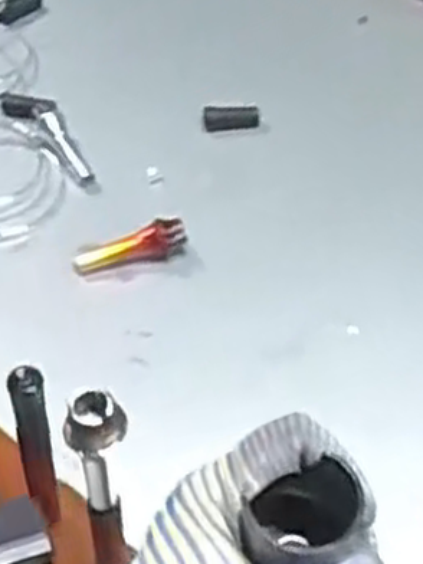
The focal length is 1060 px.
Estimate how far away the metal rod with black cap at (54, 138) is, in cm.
87.1
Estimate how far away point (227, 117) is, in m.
0.888
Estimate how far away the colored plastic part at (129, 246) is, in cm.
79.4
